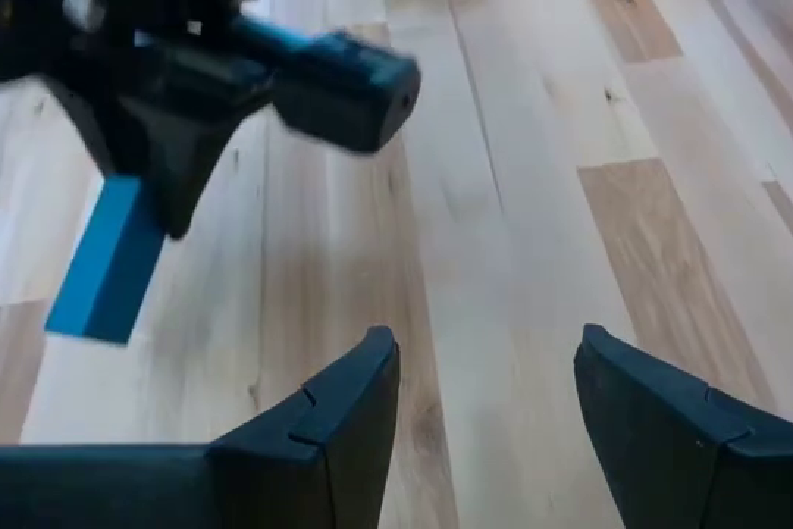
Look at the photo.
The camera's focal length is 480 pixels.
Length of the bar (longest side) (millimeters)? 60 millimeters.
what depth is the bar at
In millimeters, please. 169 millimeters.
